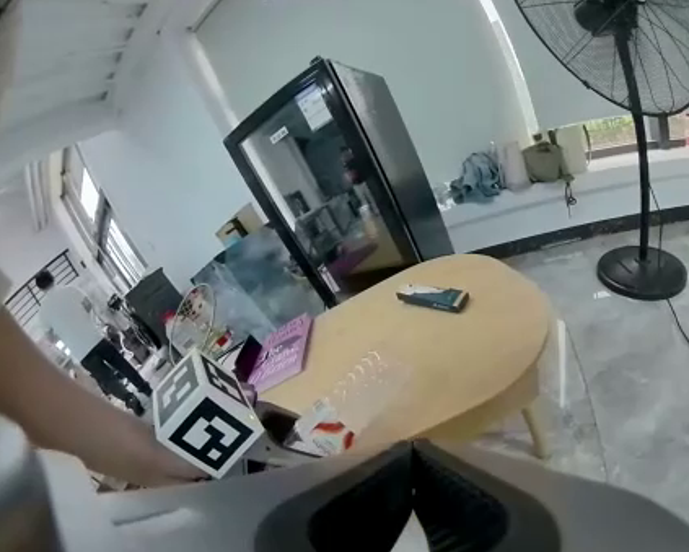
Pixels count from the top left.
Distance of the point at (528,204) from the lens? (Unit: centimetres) 107.2 centimetres, roughly.
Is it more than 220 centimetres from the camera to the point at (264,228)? no
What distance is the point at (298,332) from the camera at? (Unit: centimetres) It's about 65.7 centimetres away.
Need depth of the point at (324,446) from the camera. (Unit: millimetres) Looks like 240 millimetres.
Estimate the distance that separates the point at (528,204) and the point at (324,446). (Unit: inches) approx 55.8 inches
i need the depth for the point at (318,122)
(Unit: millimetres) It's 623 millimetres away.
